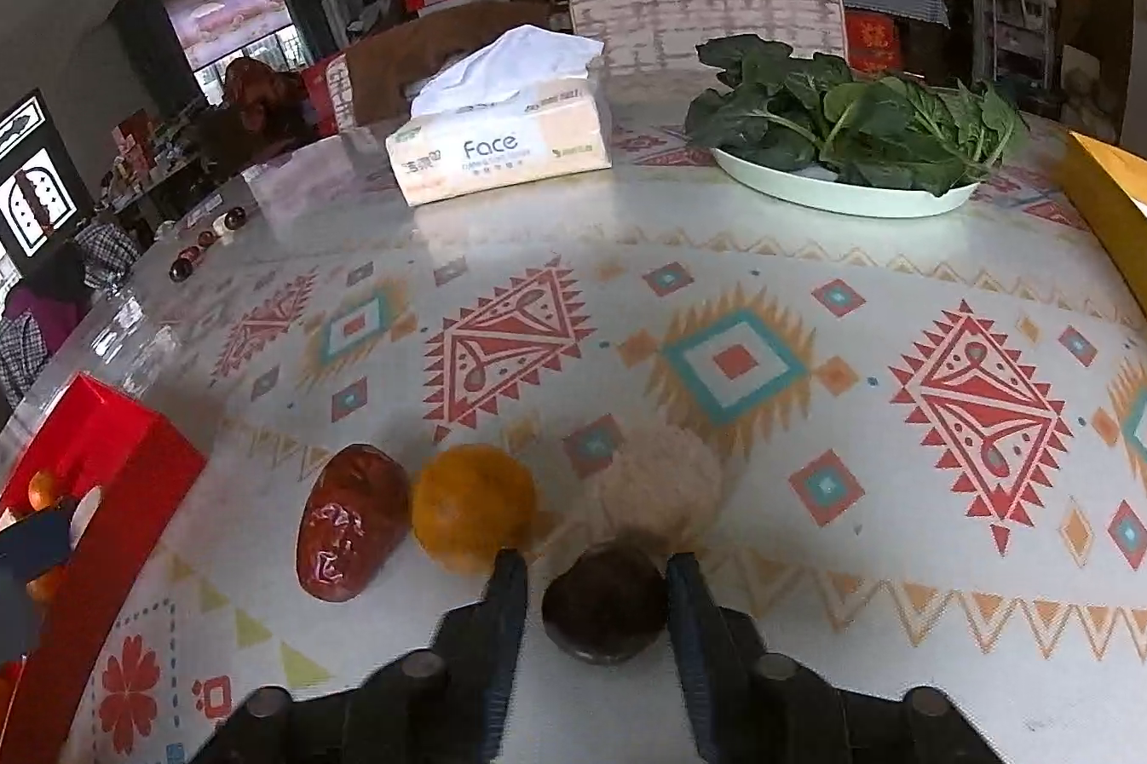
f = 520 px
Operator: Of the small dark round fruit near 606,610 and the tissue box near 549,129, which object has the smaller physical size?
Robot: small dark round fruit
Operator: Which vertical direction in the frame gets the tissue box near 549,129 over to the orange near 473,506?
Robot: down
Operator: In this gripper camera view, is the orange near 473,506 narrow enough to fit between fingers that open to 2cm?
Robot: No
Operator: Imagine the robot picked up the small dark round fruit near 606,610 and placed it at the tissue box near 549,129. Would it have moved the object closer to the camera or farther from the camera?
Robot: farther
